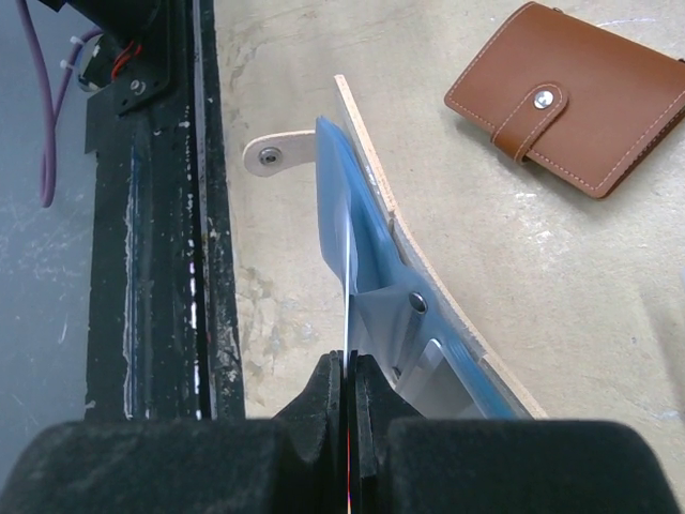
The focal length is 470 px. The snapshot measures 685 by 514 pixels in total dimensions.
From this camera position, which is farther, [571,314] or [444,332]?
[571,314]

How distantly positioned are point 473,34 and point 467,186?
10.2cm

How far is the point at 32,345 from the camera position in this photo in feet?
1.351

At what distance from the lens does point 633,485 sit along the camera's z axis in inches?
1.17

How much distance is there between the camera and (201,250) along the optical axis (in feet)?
1.166

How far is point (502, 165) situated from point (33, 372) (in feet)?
1.346

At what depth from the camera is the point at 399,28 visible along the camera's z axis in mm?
317

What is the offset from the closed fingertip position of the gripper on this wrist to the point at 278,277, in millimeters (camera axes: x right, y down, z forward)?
(-45, -14, 164)

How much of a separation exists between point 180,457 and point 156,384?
334 millimetres

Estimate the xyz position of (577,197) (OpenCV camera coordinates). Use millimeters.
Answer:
(121, -31, 234)

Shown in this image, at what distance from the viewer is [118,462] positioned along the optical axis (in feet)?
0.105

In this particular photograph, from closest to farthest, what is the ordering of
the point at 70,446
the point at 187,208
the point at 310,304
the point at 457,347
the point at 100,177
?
the point at 70,446 < the point at 457,347 < the point at 310,304 < the point at 187,208 < the point at 100,177

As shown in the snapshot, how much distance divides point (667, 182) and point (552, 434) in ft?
0.775

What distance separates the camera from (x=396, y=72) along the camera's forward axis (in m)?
0.308

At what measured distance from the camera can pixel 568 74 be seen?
0.759 feet

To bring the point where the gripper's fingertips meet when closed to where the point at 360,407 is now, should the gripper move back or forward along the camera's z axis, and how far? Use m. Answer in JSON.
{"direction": "back", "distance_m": 0.056}

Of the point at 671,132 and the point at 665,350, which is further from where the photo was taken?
the point at 671,132

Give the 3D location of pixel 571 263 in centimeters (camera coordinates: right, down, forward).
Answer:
(11.4, 0.3, 22.8)

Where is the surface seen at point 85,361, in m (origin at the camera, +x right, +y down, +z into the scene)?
(-0.205, 0.083, 0.372)

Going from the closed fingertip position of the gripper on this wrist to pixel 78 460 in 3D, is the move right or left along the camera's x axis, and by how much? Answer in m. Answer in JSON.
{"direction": "left", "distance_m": 0.021}

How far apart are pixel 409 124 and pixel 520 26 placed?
3.22 inches

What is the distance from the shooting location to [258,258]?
1.065 feet

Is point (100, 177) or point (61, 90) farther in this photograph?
point (61, 90)

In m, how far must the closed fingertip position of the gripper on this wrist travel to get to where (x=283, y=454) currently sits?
0.113

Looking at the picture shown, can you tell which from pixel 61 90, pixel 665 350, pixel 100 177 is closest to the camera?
pixel 665 350

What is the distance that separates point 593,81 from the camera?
0.735 feet

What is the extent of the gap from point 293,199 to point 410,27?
0.461 feet
